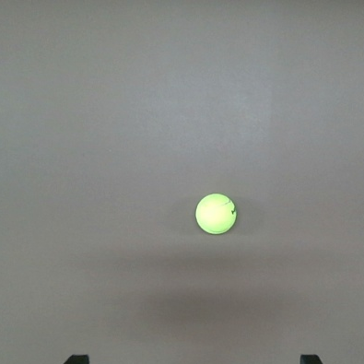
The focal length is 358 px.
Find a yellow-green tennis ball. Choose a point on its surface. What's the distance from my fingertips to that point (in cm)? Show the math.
Where the fingertips would meet: pixel (196, 360), depth ≈ 16.4 cm
Yellow-green tennis ball: pixel (216, 214), depth ≈ 54.7 cm
Forward = object depth - fingertip depth = 54.7 - 16.4 = 38.3 cm
Right of the fingertips ≈ 0.7 cm
Down from the fingertips ≈ -7.9 cm
Distance = sqrt(forward^2 + right^2 + down^2) = sqrt(38.3^2 + 0.7^2 + (-7.9)^2) = 39.1 cm
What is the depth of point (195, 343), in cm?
62.1
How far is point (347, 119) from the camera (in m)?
0.548
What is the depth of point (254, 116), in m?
0.547
